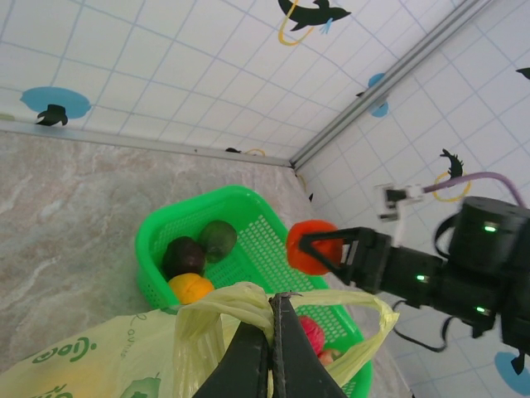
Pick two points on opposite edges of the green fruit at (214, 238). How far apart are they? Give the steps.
Real size ≈ 5.5 cm
Edge pixels: (204, 228), (228, 252)
Size in pixels = √((228 − 204)² + (252 − 228)²) = 34 px
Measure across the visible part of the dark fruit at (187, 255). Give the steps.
Real size ≈ 5.9 cm
Edge pixels: (162, 259), (204, 254)
Size in pixels = √((204 − 162)² + (259 − 254)²) = 42 px
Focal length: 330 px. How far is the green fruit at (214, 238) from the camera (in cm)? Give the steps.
Distance from the camera = focal length × real size / size in pixels = 330 × 5.5 / 34 = 53.4 cm
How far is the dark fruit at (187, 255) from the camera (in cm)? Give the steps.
Distance from the camera = focal length × real size / size in pixels = 330 × 5.9 / 42 = 46.4 cm
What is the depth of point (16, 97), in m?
0.45
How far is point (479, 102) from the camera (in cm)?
68.0
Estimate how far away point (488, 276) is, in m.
0.31
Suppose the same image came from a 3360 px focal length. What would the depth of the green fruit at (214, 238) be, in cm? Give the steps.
Distance from the camera = focal length × real size / size in pixels = 3360 × 5.5 / 34 = 543.5 cm
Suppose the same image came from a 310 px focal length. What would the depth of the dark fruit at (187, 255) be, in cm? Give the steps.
Distance from the camera = focal length × real size / size in pixels = 310 × 5.9 / 42 = 43.5 cm
